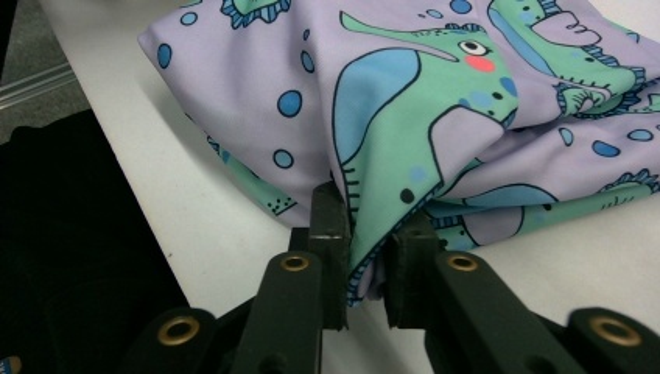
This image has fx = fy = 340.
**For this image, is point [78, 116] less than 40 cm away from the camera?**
Yes.

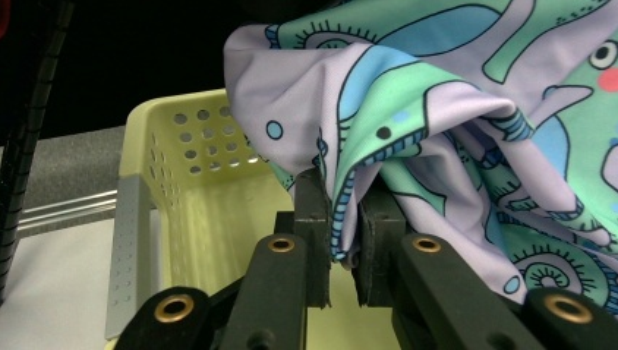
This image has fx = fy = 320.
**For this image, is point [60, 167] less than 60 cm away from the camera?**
No.

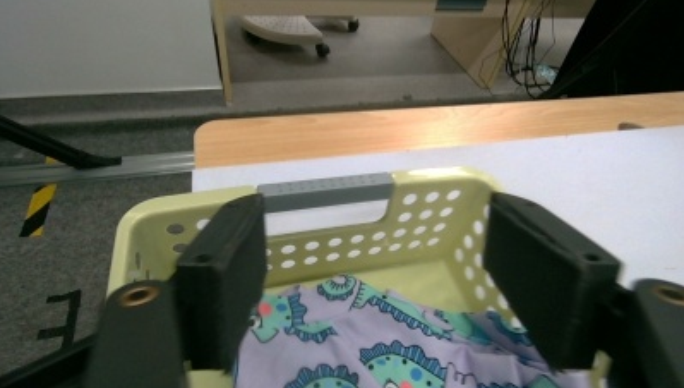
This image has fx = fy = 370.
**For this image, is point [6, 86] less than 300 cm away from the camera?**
Yes.

